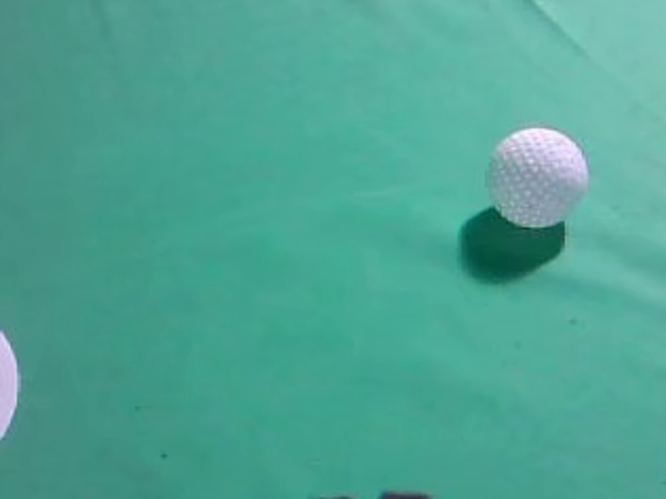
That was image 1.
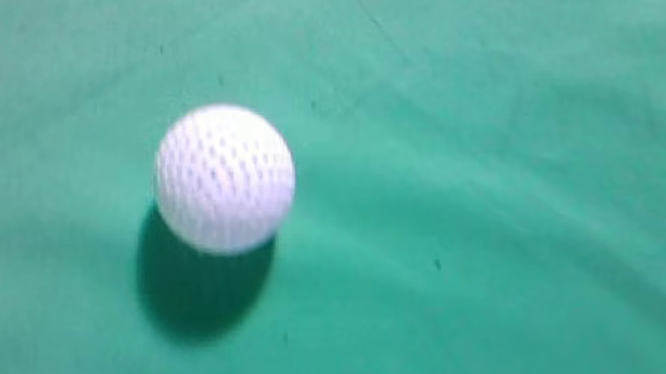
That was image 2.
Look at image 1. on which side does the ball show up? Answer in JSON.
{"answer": "right"}
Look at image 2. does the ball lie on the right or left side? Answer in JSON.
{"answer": "left"}
